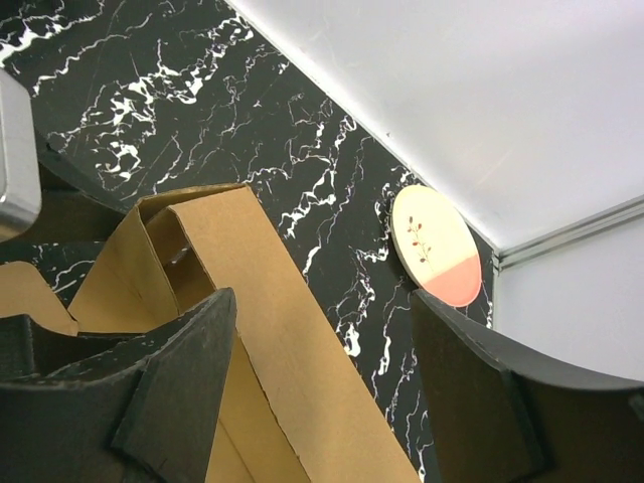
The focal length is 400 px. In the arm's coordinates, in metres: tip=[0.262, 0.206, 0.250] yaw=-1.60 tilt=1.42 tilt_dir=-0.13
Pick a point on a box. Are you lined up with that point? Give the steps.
Box: pixel (300, 418)
Going straight down, the gripper lands at: (259, 333)
Error right in the picture ≈ 0.026 m
Error up in the picture ≈ -0.035 m
Picture right, in the arm's axes = (cos(yaw), sin(yaw)) = (cos(-1.60), sin(-1.60)) = (-0.029, -1.000)
Picture up, in the arm's axes = (-sin(yaw), cos(yaw)) = (1.000, -0.029)
Move = error right × picture right + error up × picture up = 0.026 × (-0.029, -1.000) + (-0.035) × (1.000, -0.029) = (-0.036, -0.025) m
New position = tip + move = (0.262, 0.206) + (-0.036, -0.025) = (0.226, 0.181) m
Distance to move = √((-0.036)² + (-0.025)²) = 0.044 m
Lined up (within 0.02 m)? 0.044 ≥ 0.02, so no
